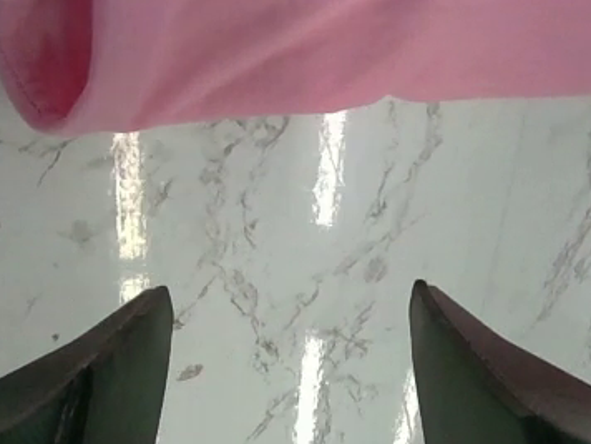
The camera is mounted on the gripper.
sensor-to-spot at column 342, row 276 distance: 28.5 centimetres
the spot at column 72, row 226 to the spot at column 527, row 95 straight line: 20.6 centimetres
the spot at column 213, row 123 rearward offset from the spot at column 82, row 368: 13.0 centimetres
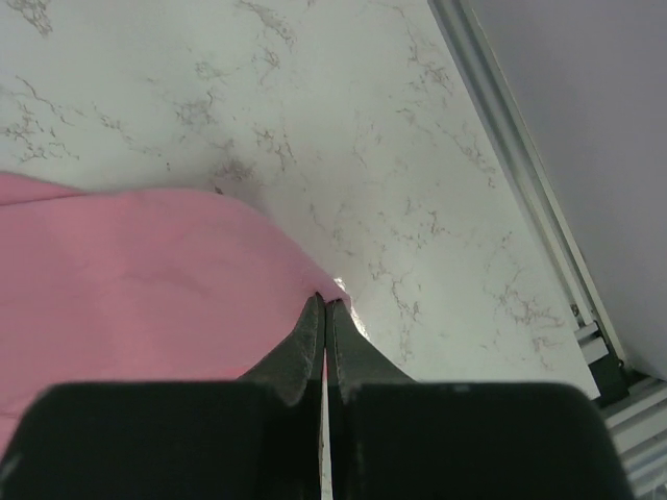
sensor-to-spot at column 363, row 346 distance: 9.7 centimetres
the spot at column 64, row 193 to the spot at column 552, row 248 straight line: 50.1 centimetres
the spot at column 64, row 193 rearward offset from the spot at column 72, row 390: 35.0 centimetres
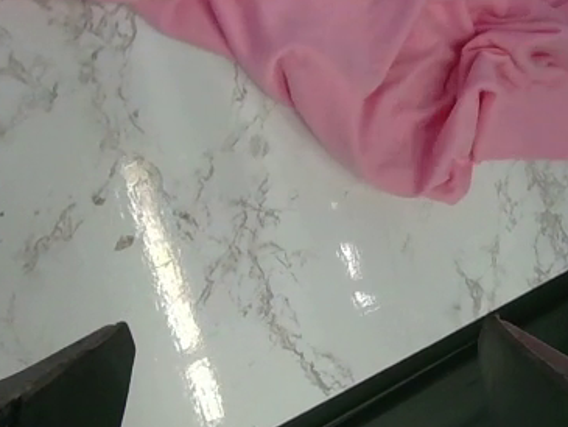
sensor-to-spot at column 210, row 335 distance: 34.5 centimetres
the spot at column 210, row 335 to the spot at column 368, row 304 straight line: 11.3 centimetres
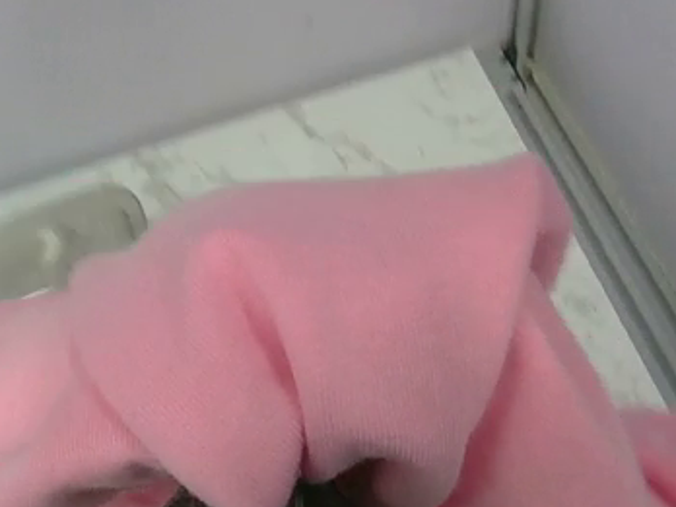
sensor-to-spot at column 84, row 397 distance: 10.9 centimetres
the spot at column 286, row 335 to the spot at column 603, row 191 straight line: 68.0 centimetres
